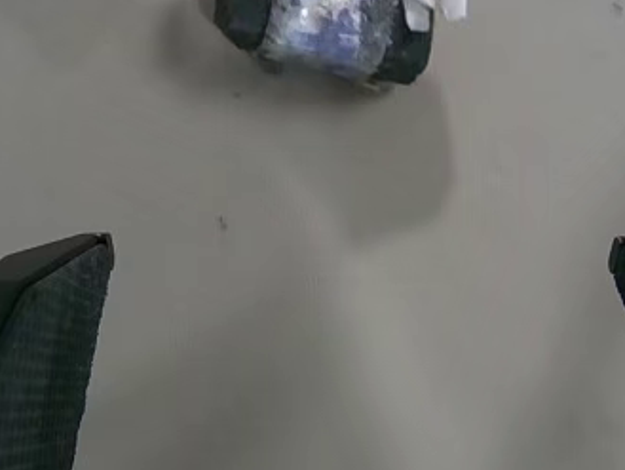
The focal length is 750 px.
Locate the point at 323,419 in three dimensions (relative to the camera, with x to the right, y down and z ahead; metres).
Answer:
(0.002, 0.037, 0.151)

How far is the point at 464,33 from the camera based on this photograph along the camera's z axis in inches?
5.66

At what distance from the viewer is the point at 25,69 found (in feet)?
0.466

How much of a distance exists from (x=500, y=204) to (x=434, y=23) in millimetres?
38

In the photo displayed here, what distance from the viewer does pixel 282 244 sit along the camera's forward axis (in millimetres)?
147

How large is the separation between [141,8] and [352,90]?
0.044 metres

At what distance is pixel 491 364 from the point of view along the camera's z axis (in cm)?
15.0

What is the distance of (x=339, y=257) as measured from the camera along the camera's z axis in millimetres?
148

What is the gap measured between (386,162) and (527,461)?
67 mm

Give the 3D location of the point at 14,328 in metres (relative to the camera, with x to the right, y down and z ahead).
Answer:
(-0.029, 0.009, 0.073)

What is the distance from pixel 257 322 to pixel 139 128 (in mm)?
44

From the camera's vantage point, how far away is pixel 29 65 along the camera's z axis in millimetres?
142

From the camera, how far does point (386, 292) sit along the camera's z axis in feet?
0.489

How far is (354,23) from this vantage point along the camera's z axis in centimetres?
14.0

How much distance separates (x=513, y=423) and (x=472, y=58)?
0.073 m

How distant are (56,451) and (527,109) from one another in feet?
0.348

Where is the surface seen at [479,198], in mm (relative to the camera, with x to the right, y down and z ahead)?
(33, -7, 147)

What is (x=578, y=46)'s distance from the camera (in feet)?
0.479
